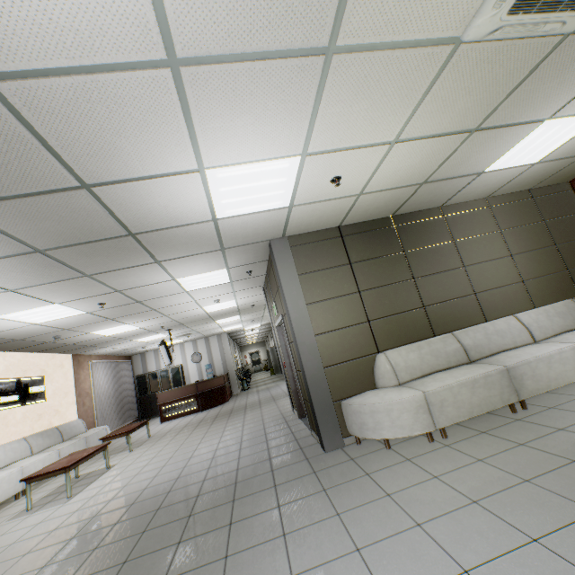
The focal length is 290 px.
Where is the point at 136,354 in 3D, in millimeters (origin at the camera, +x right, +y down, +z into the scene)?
(-7890, 3489, 14984)

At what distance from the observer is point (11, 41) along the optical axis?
1427 mm

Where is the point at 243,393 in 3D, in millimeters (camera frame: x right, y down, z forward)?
(-2167, 5294, 14297)

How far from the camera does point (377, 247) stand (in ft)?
16.2

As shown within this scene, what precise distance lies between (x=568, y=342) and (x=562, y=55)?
3643 millimetres

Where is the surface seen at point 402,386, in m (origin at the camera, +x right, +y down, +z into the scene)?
(1.63, 1.40, 4.05)

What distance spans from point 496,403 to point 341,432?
203cm

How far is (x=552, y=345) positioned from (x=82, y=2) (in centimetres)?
590

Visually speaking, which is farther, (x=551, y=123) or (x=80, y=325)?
(x=80, y=325)

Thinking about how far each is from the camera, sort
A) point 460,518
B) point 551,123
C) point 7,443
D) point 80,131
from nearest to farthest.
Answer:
point 80,131 < point 460,518 < point 551,123 < point 7,443

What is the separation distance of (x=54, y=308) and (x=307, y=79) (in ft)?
18.9

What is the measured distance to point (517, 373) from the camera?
376 cm

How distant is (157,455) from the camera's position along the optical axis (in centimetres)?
643

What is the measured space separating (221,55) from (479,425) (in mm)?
4616

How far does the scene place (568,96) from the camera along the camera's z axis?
3045 millimetres

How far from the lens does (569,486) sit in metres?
2.16

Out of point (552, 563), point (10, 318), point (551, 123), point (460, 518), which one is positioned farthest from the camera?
point (10, 318)

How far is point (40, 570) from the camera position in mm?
2941

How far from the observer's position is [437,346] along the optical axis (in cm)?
445

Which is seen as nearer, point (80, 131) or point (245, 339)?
point (80, 131)

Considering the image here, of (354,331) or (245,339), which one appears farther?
(245,339)

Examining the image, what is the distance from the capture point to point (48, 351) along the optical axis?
876 centimetres

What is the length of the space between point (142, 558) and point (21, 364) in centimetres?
785
